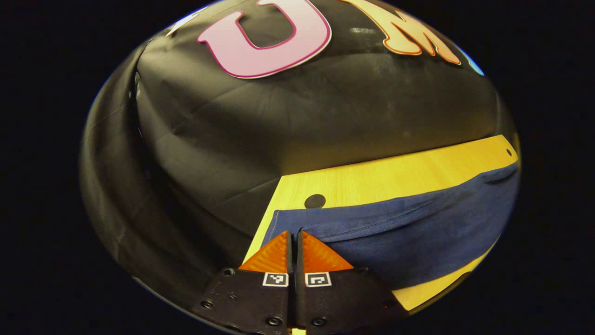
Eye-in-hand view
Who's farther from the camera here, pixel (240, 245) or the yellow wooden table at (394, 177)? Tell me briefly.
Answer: Pixel (240, 245), I'd say.
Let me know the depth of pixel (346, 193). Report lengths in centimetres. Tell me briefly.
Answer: Approximately 35.5 cm.
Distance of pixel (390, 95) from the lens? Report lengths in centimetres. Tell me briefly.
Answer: Approximately 24.8 cm.
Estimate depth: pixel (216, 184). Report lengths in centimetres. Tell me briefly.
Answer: Looks like 46.9 cm.
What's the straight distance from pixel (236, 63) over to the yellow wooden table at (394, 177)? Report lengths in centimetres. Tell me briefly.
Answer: I'd say 50.6 cm.
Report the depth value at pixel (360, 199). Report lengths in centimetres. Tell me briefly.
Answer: It's roughly 32.1 cm from the lens.
